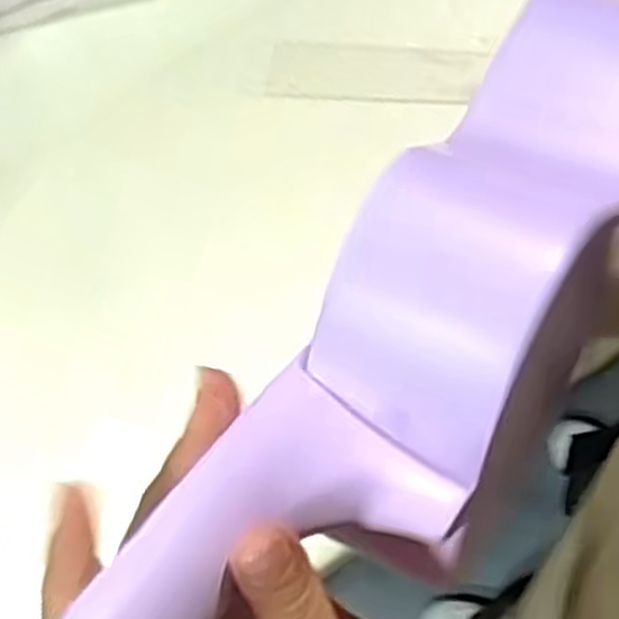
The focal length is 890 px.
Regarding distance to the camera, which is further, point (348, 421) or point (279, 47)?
point (279, 47)

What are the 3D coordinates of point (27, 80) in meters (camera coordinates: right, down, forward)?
(-0.180, -0.150, 0.607)

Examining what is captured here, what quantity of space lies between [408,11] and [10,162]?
276 mm

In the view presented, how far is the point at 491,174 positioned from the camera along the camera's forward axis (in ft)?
0.988

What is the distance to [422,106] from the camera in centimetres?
58.1

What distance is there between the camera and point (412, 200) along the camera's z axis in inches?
11.23

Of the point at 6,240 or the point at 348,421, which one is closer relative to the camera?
the point at 348,421

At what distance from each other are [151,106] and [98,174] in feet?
0.186

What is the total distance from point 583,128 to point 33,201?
0.391 metres

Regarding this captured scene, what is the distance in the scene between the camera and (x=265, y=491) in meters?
0.247

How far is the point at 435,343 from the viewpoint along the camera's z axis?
272 millimetres

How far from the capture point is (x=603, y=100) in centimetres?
34.0

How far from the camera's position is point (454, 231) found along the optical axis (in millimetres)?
282

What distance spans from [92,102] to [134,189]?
0.061 metres

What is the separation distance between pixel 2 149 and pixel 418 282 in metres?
0.403

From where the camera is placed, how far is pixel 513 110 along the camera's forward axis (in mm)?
331

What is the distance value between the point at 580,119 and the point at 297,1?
0.328 meters

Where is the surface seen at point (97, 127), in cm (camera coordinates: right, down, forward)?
(-13.5, -11.9, 60.1)

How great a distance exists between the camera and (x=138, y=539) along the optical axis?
22.6 centimetres

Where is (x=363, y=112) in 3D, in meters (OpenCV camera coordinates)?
(0.037, -0.131, 0.589)

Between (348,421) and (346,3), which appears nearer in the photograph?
(348,421)
